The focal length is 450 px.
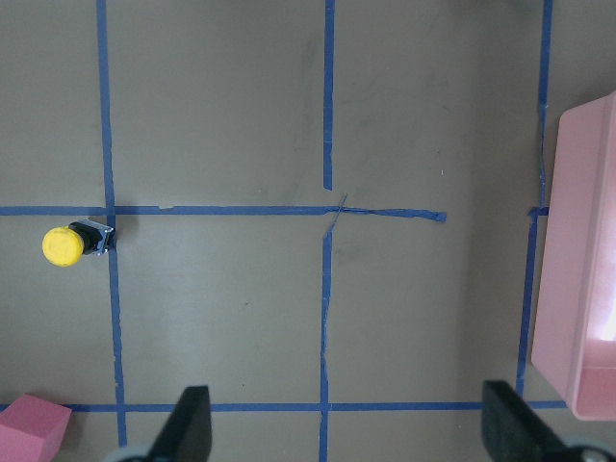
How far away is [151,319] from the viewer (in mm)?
519

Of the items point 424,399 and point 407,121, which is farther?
point 424,399

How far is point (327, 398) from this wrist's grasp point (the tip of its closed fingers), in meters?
0.402

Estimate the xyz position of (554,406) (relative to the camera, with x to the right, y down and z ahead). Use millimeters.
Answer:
(300, 213, 544)

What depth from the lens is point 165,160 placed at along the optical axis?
1.628 feet

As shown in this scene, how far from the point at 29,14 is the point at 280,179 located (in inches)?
12.50

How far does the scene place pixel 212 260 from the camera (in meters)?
0.512

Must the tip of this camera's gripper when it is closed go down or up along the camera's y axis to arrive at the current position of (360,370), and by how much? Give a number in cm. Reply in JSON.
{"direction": "down", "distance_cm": 10.6}

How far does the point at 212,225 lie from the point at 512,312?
36.5 cm

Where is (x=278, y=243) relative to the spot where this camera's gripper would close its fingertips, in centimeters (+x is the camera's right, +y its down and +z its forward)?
(-4.7, -4.5, 35.0)

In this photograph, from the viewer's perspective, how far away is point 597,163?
1.380ft

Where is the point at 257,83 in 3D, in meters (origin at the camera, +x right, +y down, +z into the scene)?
(-0.056, -0.163, 0.487)

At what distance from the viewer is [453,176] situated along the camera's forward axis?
0.505m

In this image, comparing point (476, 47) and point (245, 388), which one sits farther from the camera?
point (245, 388)

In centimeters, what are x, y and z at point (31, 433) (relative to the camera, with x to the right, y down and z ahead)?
(-30.2, 21.9, 48.2)

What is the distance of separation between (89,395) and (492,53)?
60.6 centimetres

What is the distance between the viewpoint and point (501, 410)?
0.129 m

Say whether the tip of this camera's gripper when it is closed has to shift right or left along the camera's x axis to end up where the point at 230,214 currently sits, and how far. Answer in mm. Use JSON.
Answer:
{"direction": "left", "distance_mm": 101}

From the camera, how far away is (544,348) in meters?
0.504

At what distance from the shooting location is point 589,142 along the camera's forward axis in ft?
1.428

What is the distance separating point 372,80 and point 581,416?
0.408 meters

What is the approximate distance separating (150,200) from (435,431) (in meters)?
0.436

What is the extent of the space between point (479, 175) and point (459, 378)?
24.2 cm

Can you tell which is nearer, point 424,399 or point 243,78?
point 243,78

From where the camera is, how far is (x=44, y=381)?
0.527 meters
